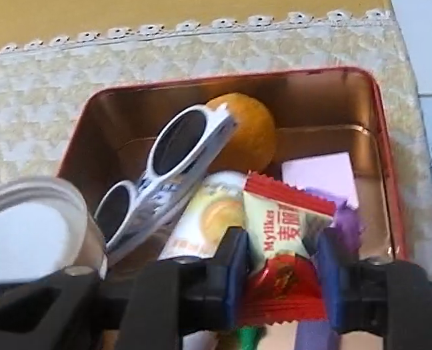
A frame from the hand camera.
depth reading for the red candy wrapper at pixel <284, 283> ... 12.8 centimetres
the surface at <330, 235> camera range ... 13.0 centimetres
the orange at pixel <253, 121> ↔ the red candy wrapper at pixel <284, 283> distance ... 16.8 centimetres
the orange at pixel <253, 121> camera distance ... 28.5 centimetres
